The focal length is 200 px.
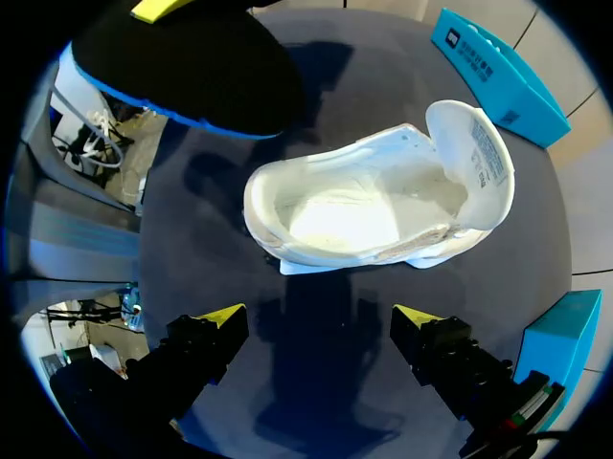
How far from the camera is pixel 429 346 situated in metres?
0.07

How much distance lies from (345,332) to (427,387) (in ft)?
0.51

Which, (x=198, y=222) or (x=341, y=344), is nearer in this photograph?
(x=341, y=344)

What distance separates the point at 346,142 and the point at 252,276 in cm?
20.0

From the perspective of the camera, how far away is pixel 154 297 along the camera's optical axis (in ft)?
0.68

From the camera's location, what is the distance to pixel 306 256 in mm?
127

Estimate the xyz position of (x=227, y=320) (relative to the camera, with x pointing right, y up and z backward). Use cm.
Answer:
(-4.0, -3.7, -7.5)

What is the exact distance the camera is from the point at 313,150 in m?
0.24

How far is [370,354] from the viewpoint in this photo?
0.646 feet

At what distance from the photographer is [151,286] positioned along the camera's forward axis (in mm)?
211

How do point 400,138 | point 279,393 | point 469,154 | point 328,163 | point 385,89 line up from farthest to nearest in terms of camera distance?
1. point 385,89
2. point 279,393
3. point 328,163
4. point 400,138
5. point 469,154

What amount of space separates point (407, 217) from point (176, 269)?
29.0 cm

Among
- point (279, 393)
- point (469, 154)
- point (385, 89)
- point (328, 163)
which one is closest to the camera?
point (469, 154)

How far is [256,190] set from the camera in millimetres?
100

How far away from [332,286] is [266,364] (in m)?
0.12

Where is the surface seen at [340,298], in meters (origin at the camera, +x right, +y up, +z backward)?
(0.022, -0.068, -0.208)

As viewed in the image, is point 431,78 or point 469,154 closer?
point 469,154

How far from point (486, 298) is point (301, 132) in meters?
0.34

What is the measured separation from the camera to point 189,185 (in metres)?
0.23

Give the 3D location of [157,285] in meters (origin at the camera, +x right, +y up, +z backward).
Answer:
(-0.230, -0.071, -0.211)

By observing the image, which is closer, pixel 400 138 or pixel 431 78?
pixel 400 138

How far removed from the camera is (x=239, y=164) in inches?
9.25

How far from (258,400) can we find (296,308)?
14.6 cm
